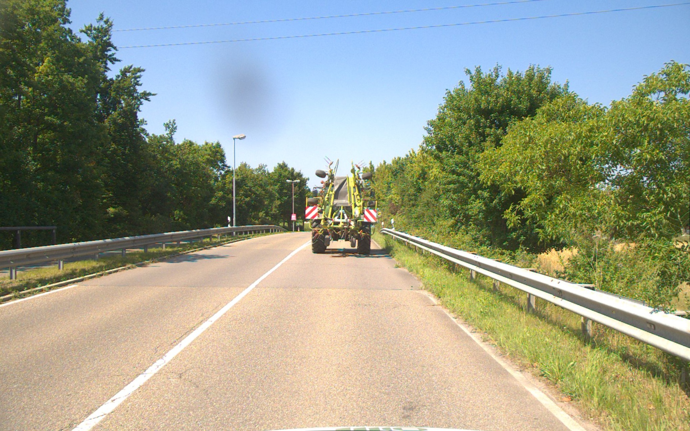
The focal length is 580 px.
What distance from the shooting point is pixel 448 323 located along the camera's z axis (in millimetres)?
8380

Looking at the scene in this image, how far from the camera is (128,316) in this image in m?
8.53

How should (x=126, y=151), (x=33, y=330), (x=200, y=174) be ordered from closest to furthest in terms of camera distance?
1. (x=33, y=330)
2. (x=126, y=151)
3. (x=200, y=174)

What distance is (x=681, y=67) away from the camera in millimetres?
14740

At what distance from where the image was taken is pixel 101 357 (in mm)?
6152

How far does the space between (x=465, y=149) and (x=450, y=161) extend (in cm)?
62

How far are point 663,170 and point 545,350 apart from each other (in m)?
8.89

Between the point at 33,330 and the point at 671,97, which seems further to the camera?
the point at 671,97

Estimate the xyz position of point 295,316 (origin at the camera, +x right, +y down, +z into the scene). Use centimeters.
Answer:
(-84, 151, 884)

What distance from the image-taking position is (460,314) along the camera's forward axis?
8.82 meters

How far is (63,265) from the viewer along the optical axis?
13.6 metres

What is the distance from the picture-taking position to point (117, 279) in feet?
43.4

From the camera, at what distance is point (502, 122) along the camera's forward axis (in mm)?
20765

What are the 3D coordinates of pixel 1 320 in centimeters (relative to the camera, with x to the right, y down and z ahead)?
(-487, 144, 809)

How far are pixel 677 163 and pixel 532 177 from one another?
3.33 meters

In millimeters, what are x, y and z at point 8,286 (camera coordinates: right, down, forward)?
(-6377, 1322, 10800)

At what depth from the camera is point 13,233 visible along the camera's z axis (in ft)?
67.3

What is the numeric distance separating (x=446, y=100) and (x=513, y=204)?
5.46 meters

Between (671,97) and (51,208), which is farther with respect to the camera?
(51,208)

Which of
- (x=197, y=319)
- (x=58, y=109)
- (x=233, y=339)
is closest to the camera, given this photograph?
(x=233, y=339)

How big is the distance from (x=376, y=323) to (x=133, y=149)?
26.8 metres

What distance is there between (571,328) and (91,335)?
5975 mm

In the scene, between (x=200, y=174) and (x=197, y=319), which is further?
(x=200, y=174)
